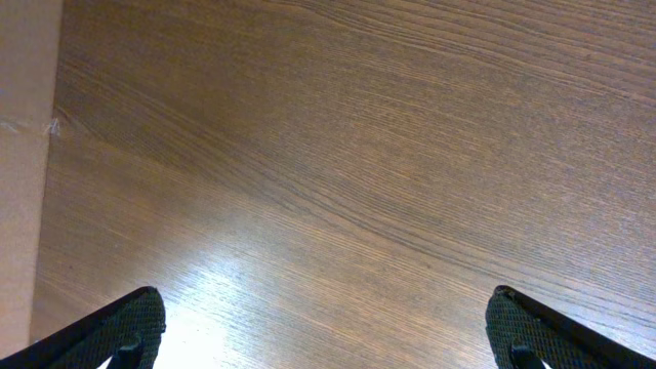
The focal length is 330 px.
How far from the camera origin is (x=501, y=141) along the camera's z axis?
26.5cm

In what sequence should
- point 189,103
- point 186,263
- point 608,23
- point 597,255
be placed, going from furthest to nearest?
point 186,263 → point 189,103 → point 597,255 → point 608,23

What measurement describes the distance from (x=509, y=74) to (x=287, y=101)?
0.185 m

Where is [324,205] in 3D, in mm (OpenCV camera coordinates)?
(-5, 19, 310)

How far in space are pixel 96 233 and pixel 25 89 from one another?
0.184 metres

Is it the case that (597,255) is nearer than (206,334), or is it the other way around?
(597,255)

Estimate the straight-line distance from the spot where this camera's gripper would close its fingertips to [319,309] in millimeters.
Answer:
248

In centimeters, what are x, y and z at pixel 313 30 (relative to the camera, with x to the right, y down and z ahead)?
(-1.4, -13.5, 28.9)

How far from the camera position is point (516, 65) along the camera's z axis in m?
0.254

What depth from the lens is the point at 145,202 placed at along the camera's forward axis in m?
0.360

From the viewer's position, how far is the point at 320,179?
0.307 metres

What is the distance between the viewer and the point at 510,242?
0.900ft

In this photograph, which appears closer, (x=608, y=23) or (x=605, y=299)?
(x=608, y=23)

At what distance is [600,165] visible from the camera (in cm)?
25.1

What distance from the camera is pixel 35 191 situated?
39.9 cm

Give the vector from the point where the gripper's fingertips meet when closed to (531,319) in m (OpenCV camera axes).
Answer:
(0.047, -0.003, -0.020)

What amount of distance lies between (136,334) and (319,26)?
27.2 cm

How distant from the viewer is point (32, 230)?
16.15 inches

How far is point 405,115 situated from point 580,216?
159mm

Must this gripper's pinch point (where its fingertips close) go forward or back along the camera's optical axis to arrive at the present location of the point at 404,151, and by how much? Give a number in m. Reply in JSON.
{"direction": "forward", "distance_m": 0.189}

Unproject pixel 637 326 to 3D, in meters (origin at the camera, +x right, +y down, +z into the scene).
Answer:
(0.243, 0.111, 0.261)

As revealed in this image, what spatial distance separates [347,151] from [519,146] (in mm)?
138

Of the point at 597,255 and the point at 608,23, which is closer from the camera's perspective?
the point at 608,23

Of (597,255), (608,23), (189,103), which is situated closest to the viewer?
(608,23)

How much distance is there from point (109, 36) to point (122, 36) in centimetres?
1.7

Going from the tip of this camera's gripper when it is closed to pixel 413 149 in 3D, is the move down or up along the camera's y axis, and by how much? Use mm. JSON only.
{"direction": "up", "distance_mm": 64}

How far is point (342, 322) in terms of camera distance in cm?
32.3
